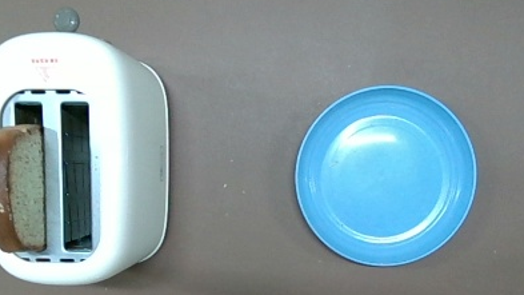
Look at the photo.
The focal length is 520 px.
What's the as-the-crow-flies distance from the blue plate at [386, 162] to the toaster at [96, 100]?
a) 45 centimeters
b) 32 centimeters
b)
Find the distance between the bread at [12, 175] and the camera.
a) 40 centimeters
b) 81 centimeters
a)
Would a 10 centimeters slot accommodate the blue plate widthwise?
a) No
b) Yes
a)
